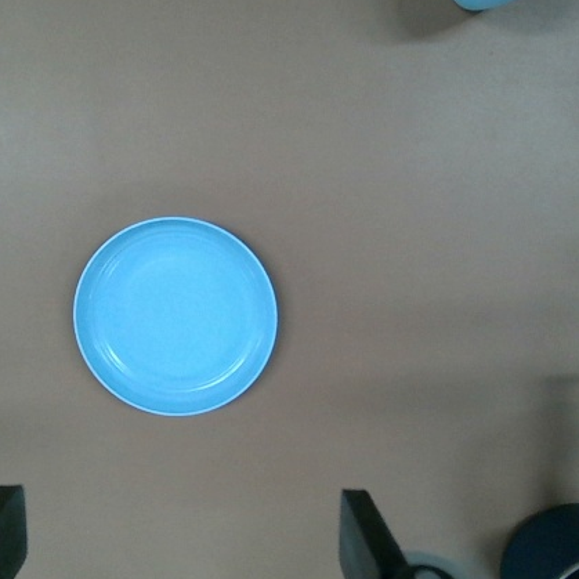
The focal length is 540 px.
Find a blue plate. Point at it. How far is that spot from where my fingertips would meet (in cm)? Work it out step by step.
Where the fingertips would meet: pixel (188, 502), depth: about 16.4 cm
Blue plate: pixel (174, 308), depth: about 54.2 cm
Ahead = object depth - fingertip depth = 54.2 - 16.4 = 37.8 cm
Right of the fingertips: about -3.8 cm
Down from the fingertips: about -5.8 cm
Distance = sqrt(ahead^2 + right^2 + down^2) = sqrt(37.8^2 + (-3.8)^2 + (-5.8)^2) = 38.4 cm
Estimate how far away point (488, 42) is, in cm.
49.5
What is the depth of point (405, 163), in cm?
51.7
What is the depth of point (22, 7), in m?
0.495
